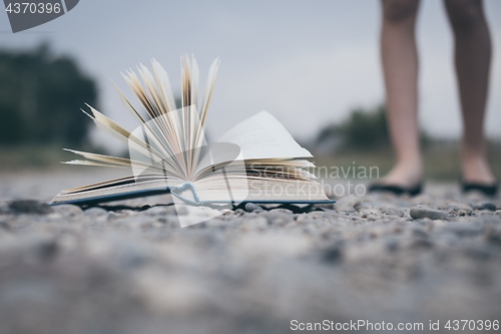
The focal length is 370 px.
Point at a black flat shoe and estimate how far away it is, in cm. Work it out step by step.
Pixel: (396, 189)
Edge pixels: (369, 188), (422, 190)
Size in pixels = sqrt((422 - 369)^2 + (190 - 188)^2) = 53 px
Actual size ≈ 10.1 cm
Depth = focal length * actual size / size in pixels = 370 * 10.1 / 53 = 70.5 cm
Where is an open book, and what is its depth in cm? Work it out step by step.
Pixel: (191, 155)
Edge pixels: (67, 149), (314, 176)
Size in pixels = sqrt((314 - 67)^2 + (176 - 149)^2) = 248 px
Actual size ≈ 27.2 cm
Depth = focal length * actual size / size in pixels = 370 * 27.2 / 248 = 40.6 cm
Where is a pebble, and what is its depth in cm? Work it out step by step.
Pixel: (29, 207)
Edge pixels: (8, 206), (51, 209)
Size in pixels = sqrt((51 - 8)^2 + (209 - 206)^2) = 43 px
Actual size ≈ 4.5 cm
Depth = focal length * actual size / size in pixels = 370 * 4.5 / 43 = 38.7 cm
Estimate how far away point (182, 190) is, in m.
0.407
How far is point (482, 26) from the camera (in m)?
0.748
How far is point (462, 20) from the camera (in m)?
0.744
